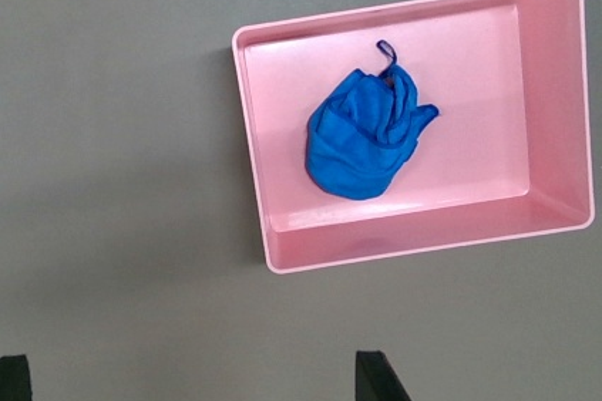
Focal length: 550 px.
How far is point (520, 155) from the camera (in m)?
0.621
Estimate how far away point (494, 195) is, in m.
0.630
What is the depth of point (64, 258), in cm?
65.3
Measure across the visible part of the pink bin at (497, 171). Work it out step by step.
Real size: about 33.6 cm
Edge pixels: (250, 152), (586, 99)
Size in the image = sqrt((586 - 250)^2 + (152 - 99)^2) = 340 px
